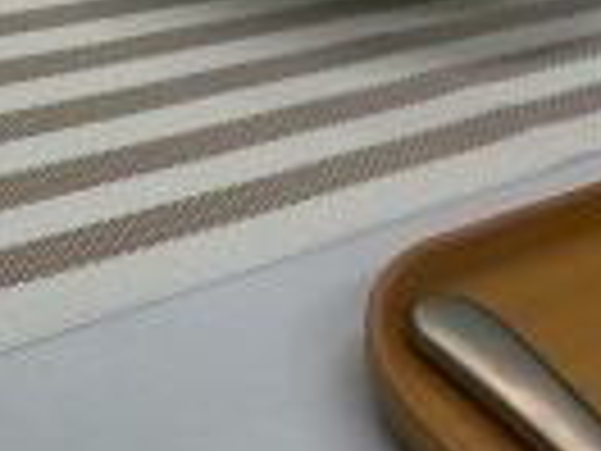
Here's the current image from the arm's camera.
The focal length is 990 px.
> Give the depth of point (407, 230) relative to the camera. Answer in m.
The depth is 0.226 m.
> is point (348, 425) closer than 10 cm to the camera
no
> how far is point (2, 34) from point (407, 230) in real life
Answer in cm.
Around 12.0 cm.
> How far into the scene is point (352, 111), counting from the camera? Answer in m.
Around 0.261 m.
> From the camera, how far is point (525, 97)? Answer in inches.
Its depth is about 11.2 in.
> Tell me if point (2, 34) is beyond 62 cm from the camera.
no
